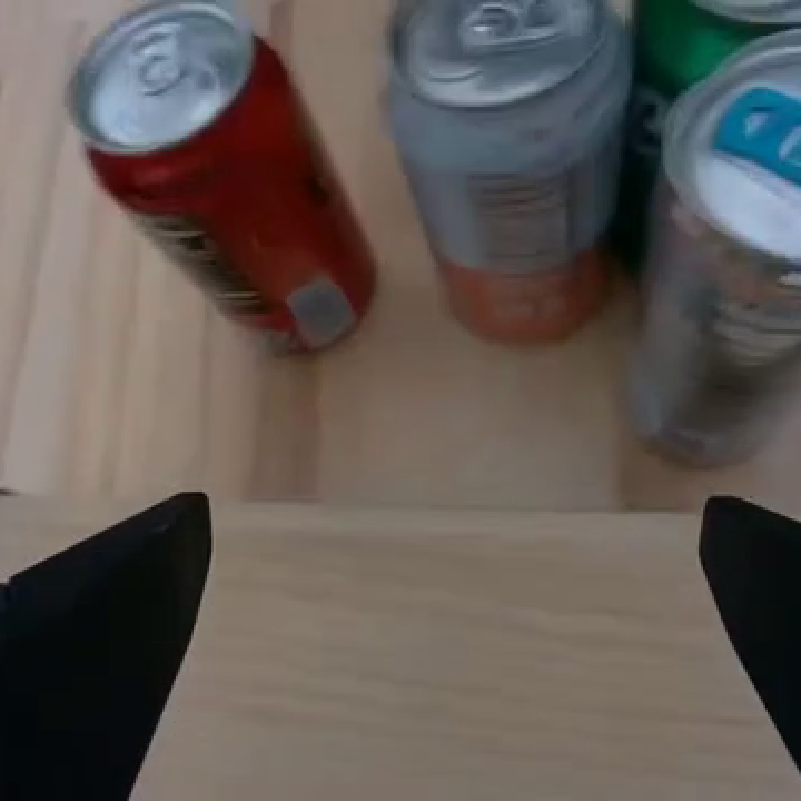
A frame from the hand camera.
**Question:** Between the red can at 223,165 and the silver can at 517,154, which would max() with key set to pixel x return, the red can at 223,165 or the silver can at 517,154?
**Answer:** the silver can

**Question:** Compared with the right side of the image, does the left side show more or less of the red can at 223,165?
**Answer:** more

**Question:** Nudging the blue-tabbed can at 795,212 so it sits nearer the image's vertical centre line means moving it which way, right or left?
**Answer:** left

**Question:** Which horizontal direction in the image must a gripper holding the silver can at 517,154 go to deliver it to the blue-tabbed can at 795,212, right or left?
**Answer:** right

